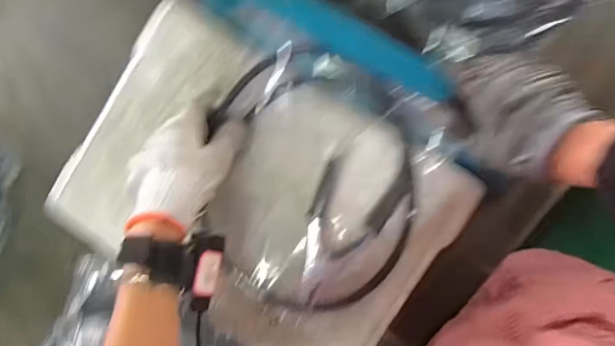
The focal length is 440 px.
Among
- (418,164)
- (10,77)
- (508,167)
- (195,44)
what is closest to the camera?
(508,167)

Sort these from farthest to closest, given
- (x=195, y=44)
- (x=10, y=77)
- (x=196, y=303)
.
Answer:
(x=10, y=77), (x=195, y=44), (x=196, y=303)

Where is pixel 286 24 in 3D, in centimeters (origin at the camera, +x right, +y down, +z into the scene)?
(-2.2, -15.2, 45.0)

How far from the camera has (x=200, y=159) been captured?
0.396 metres

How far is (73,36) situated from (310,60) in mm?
373

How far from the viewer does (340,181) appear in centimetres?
44.3

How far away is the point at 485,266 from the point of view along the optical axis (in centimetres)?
50.2

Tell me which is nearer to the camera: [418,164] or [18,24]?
[418,164]

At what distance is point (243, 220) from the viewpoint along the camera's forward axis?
0.466 meters

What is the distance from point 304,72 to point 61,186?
1.019 ft

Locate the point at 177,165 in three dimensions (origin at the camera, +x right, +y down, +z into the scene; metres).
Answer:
(-0.111, -0.007, 0.376)

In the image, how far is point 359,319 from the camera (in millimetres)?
453

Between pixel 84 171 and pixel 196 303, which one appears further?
pixel 84 171

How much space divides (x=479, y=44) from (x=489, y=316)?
0.282 metres

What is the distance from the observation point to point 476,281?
0.505 m

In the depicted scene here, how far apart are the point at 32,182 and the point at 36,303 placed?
159 millimetres

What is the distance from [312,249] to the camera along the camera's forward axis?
438 millimetres

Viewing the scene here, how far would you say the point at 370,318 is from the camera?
17.80 inches

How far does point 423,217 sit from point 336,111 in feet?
0.455

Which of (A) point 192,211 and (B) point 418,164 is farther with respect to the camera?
(B) point 418,164

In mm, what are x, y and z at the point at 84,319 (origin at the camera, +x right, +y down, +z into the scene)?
(-249, 163, 492)

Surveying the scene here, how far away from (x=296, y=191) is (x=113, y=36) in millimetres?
388

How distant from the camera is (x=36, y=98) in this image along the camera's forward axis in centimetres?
58.9
